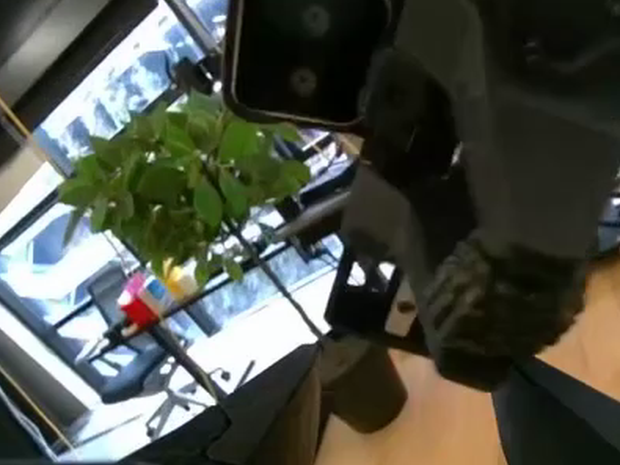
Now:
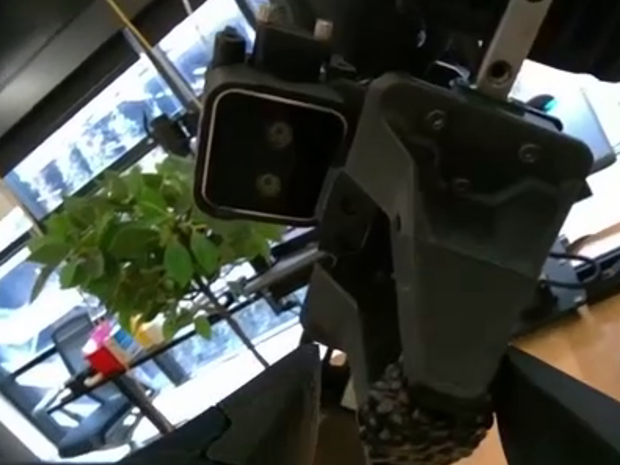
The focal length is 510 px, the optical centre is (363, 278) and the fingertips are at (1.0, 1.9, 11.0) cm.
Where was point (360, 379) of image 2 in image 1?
[419, 273]
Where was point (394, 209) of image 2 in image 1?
[456, 78]
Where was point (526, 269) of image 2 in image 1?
[619, 133]
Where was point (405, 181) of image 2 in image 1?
[472, 37]
